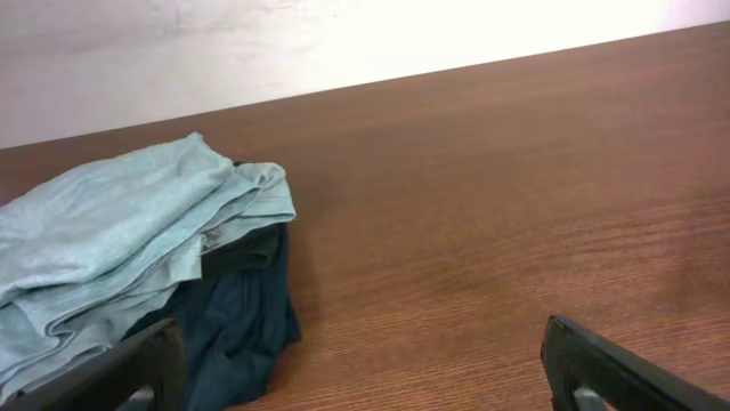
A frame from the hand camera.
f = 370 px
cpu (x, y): Not in the image
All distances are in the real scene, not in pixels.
pixel <266, 115> distance from pixel <511, 340>: 0.450 m
pale shirt (x, y): <115, 244>
